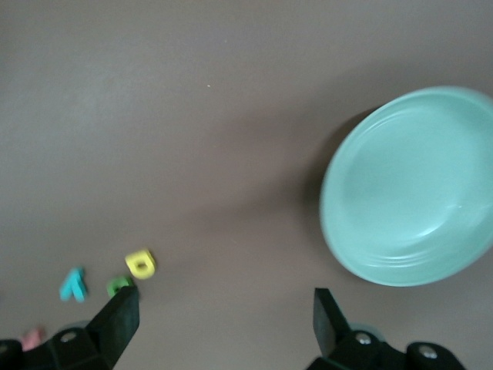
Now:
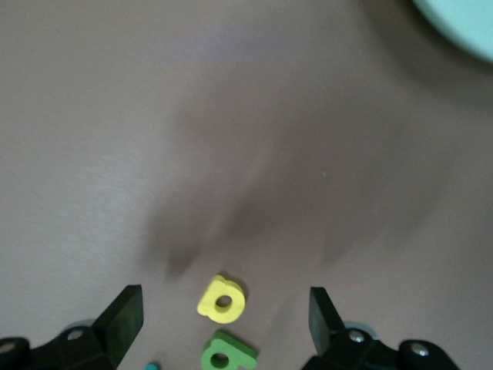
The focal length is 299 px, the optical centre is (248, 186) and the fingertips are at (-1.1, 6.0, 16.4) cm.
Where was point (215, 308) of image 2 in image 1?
[136, 268]
